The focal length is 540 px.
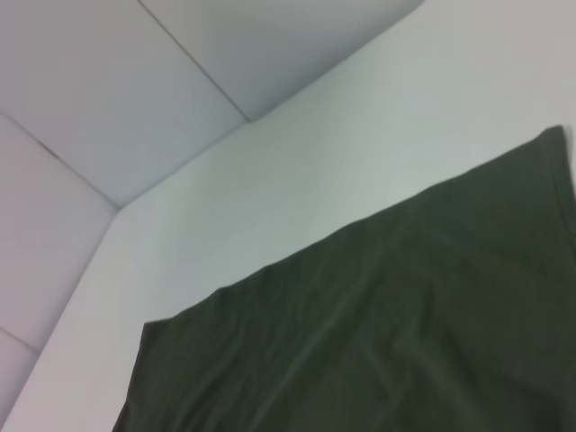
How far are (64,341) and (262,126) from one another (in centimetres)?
49.5

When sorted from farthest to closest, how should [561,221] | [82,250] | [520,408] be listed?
[82,250] → [561,221] → [520,408]

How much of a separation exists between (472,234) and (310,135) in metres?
0.39

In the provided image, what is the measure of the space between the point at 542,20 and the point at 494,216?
26.8 centimetres

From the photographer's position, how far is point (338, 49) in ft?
2.84

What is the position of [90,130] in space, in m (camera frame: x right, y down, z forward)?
(-0.392, -0.172, 1.063)

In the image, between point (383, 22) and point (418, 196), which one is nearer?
point (418, 196)

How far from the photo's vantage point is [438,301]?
1.372 feet

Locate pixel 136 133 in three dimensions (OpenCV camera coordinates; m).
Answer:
(-0.300, -0.163, 1.050)

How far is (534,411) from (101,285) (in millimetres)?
818

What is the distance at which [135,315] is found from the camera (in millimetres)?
797

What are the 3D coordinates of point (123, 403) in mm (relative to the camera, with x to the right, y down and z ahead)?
(-202, 221, 657)

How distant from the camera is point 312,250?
0.58 m

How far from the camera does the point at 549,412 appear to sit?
308mm

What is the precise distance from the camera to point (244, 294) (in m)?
0.61

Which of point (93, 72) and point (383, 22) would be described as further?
point (93, 72)

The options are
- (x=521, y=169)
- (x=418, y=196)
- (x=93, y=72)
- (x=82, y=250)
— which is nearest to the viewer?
(x=521, y=169)

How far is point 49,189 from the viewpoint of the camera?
1.10 meters

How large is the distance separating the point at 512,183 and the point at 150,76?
2.286 feet

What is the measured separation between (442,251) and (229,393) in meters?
0.24

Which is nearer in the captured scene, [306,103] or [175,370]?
[175,370]

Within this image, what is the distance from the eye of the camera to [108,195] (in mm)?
1186

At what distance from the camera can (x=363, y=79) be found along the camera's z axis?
78.3 cm
